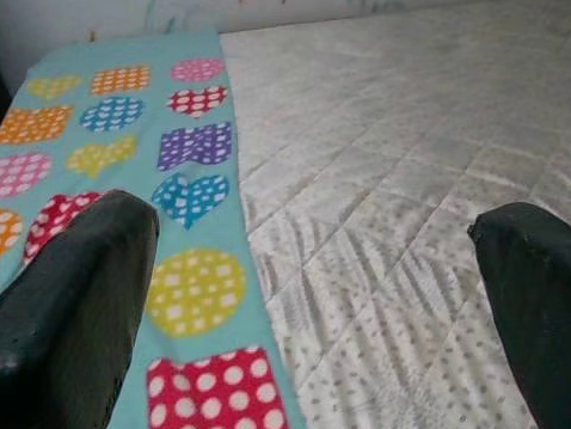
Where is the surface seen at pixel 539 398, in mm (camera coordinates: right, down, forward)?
(43, 31, 83)

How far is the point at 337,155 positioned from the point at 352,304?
316mm

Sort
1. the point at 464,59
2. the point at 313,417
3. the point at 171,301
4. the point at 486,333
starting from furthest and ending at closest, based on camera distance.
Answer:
the point at 464,59
the point at 171,301
the point at 486,333
the point at 313,417

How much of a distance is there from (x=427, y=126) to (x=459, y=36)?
18.34 inches

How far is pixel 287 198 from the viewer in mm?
731

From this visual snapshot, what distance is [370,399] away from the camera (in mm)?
480

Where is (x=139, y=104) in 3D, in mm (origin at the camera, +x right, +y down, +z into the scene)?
(-304, -229, 992)

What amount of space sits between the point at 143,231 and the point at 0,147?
3.125 ft

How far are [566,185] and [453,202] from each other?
6.74 inches

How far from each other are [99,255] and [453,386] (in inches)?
19.02

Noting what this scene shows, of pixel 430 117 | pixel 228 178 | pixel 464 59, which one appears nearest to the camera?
pixel 228 178

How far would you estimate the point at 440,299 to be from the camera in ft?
1.861

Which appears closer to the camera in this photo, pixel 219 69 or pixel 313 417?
pixel 313 417

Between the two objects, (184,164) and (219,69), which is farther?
(219,69)

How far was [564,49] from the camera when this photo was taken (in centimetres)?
109.6

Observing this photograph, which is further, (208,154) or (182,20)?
(182,20)

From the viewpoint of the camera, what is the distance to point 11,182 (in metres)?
0.803

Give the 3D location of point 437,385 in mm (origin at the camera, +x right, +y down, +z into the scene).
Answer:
(151, 168, 486)

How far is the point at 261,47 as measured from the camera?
47.97 inches

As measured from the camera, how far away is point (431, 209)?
68.8 cm

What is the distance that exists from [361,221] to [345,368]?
23.3 cm

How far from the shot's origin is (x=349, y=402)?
1.571ft

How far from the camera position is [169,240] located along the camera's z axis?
0.666 m
